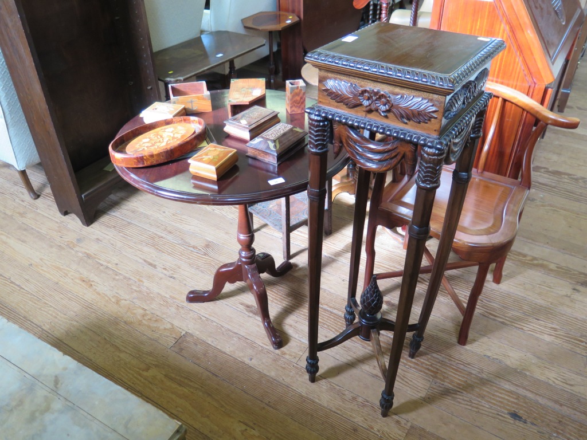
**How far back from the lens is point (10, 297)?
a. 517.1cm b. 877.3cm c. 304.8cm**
c. 304.8cm

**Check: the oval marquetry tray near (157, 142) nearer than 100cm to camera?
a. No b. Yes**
a. No

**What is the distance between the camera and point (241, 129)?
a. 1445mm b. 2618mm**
b. 2618mm

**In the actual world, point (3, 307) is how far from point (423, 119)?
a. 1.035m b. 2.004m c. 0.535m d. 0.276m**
b. 2.004m

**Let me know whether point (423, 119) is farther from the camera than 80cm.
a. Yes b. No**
a. Yes

